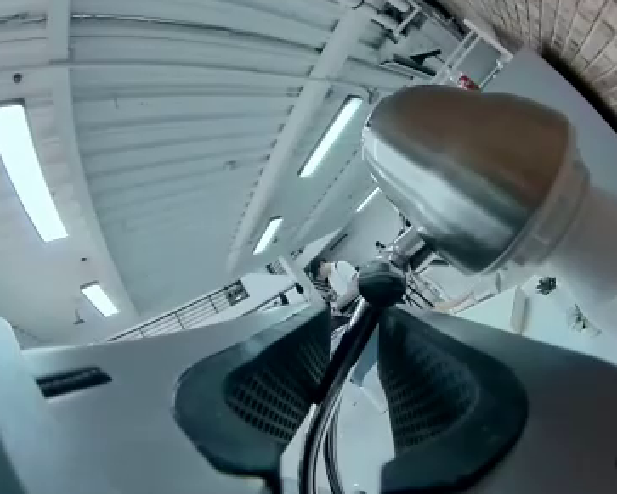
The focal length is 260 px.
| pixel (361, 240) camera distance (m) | 4.79 |
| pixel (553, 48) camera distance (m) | 0.54 |
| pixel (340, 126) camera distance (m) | 2.51 |
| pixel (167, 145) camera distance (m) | 2.03 |
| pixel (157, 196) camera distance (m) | 2.53 |
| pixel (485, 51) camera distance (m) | 1.14 |
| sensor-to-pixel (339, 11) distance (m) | 1.54 |
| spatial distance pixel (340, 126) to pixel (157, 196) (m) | 2.08 |
